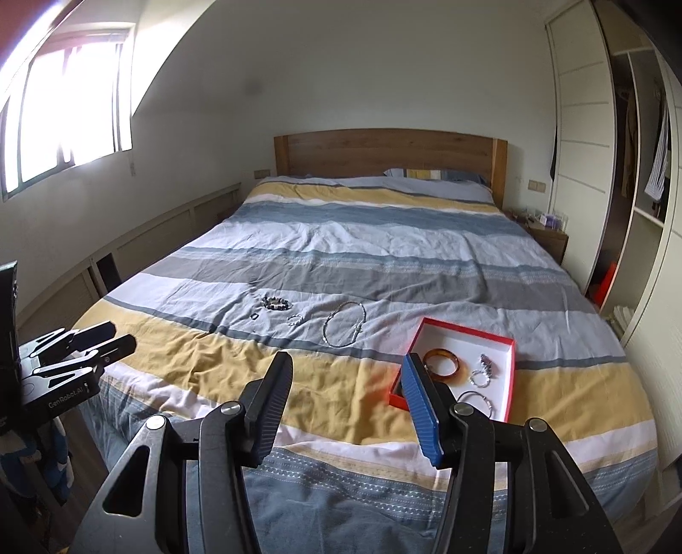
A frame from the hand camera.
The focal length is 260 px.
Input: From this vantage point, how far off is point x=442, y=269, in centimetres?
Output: Depth: 77.1 centimetres.
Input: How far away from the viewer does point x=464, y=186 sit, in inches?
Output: Around 61.5 inches.
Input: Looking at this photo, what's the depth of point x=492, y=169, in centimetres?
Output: Somewhere near 161.9 centimetres.
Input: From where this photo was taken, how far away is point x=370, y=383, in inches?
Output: 17.4 inches, roughly.
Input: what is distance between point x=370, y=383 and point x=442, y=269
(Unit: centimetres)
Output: 47.3 centimetres or so.
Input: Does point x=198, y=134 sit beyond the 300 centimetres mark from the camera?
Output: No.
